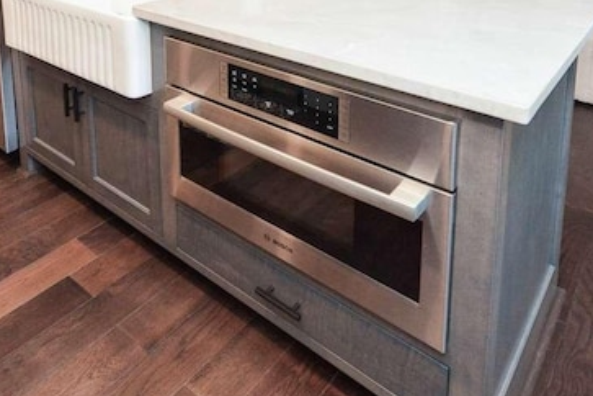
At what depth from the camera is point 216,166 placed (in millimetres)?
1846

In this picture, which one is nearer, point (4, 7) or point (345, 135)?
point (345, 135)

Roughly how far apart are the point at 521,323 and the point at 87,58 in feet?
4.61

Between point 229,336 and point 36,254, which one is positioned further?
point 36,254

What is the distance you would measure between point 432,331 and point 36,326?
3.84ft

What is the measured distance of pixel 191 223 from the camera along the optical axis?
6.69ft

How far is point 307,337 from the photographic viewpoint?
69.9 inches

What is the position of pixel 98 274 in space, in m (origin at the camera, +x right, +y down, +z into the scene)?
(-0.64, 0.24, 2.26)

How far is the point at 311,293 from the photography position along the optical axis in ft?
5.66

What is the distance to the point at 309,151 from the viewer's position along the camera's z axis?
5.00ft

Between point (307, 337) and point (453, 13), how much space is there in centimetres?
89

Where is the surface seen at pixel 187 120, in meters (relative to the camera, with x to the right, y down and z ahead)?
(-0.28, -0.20, 1.79)

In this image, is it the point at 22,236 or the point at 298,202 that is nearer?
the point at 298,202

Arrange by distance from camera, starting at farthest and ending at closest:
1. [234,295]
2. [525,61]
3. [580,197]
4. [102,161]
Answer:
[580,197], [102,161], [234,295], [525,61]

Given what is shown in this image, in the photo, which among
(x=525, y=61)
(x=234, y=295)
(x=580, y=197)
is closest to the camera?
(x=525, y=61)

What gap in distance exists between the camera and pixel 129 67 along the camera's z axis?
6.16 ft

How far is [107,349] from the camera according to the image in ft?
6.34

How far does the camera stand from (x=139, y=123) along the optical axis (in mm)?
2087

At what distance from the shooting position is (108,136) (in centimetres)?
227

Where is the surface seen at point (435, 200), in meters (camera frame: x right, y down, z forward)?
(0.26, 0.00, 1.34)

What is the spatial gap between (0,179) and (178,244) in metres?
1.18

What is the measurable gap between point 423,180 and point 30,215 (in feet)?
5.87

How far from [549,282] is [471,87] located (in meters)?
1.07
